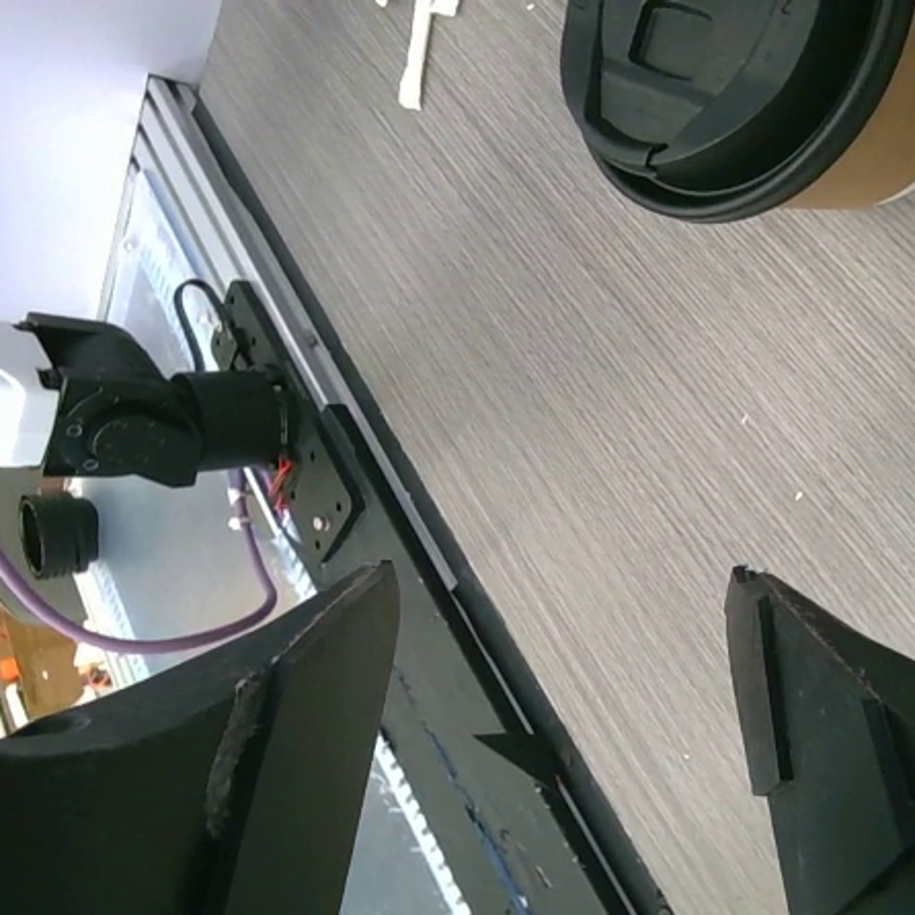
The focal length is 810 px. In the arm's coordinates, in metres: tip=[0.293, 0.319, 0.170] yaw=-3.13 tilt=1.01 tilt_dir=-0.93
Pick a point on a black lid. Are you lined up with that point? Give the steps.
Black lid: at (708, 103)
Going straight down, the gripper lands at: (889, 507)
Gap right in the picture: about -0.002 m
Gap up in the picture: about 0.099 m
Picture right, in the arm's axes = (cos(yaw), sin(yaw)) = (cos(-3.13), sin(-3.13)) = (-1.000, -0.012)
Picture up, in the arm's axes = (-sin(yaw), cos(yaw)) = (0.012, -1.000)
Move = gap right * picture right + gap up * picture up = -0.002 * (-1.000, -0.012) + 0.099 * (0.012, -1.000) = (0.003, -0.099) m
Goal = tip + move = (0.293, 0.319) + (0.003, -0.099) = (0.296, 0.220) m
Length of the move = sqrt(0.003^2 + (-0.099)^2) = 0.099 m
Lined up (within 0.02 m)? 0.099 >= 0.02, so no
